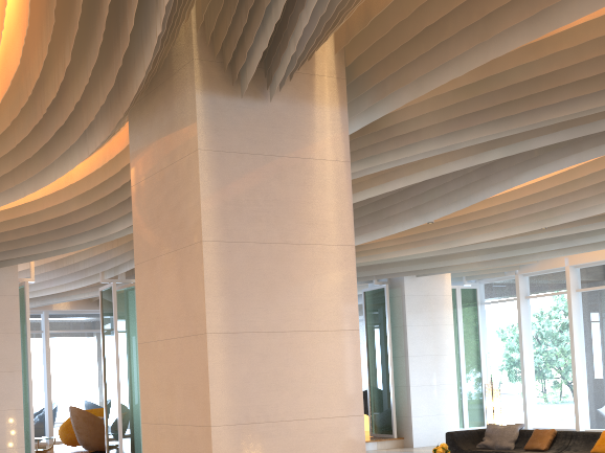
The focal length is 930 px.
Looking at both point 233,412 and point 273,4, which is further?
point 233,412

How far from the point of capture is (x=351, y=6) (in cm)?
601

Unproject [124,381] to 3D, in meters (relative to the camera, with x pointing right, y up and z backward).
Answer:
(-3.28, -2.83, -16.74)

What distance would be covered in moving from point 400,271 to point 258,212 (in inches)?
470

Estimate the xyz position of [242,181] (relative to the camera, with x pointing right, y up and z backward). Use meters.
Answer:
(-0.42, 0.31, -6.51)

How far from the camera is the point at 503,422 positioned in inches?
799

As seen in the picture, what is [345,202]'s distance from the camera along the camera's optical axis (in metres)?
6.94

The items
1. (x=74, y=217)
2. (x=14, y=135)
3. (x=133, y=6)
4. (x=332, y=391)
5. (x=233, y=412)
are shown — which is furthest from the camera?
(x=74, y=217)

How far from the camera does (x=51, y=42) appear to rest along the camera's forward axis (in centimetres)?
714

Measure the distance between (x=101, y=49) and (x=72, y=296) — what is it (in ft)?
46.3

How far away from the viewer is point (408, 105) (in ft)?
27.0

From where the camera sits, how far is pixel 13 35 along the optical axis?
706cm

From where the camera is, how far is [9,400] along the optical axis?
14.6 m

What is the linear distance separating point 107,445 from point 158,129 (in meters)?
11.0

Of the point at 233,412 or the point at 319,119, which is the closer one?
the point at 233,412

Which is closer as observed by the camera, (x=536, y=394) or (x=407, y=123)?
(x=407, y=123)

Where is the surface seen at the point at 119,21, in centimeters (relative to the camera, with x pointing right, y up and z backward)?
(-116, 128, -599)

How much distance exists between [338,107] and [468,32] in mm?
1228

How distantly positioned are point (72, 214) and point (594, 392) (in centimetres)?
1131

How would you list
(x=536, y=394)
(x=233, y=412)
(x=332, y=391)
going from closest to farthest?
(x=233, y=412) < (x=332, y=391) < (x=536, y=394)

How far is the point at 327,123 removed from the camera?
6.96m

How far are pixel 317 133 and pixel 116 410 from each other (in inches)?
414

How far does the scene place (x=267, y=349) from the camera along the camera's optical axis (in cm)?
638
